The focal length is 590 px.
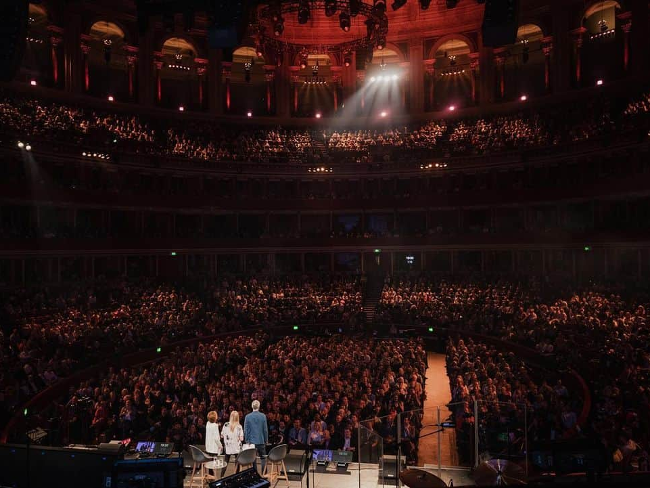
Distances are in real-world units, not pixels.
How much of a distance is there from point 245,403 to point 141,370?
5539mm

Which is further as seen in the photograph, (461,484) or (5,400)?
(5,400)

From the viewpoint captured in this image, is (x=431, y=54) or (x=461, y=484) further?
(x=431, y=54)

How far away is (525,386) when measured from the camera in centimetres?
1609

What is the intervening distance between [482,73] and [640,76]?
986 centimetres

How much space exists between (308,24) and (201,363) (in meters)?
27.9

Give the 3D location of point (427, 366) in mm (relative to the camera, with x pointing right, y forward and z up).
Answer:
(4077, 23364, -4861)

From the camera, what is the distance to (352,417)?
1407 cm

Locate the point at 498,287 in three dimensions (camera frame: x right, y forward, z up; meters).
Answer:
(8.71, 29.72, -2.18)

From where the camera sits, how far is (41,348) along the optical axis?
19.3 metres

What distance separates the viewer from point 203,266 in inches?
1408

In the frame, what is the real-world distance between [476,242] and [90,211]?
71.6 ft

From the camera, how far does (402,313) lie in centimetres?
2902

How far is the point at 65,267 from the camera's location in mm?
29416

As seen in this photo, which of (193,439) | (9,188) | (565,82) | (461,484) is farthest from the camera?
(565,82)

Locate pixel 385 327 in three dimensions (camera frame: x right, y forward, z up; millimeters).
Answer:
(2938, 28399, -4023)

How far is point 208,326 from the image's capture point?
26.2m

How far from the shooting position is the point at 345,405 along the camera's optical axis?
14.5 metres

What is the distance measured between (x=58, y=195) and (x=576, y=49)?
29693 mm

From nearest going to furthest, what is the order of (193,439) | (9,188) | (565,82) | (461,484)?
(461,484) < (193,439) < (9,188) < (565,82)

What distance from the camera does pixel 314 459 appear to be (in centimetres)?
1151

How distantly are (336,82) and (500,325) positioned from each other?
22.7 m

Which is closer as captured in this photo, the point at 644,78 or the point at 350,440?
the point at 350,440
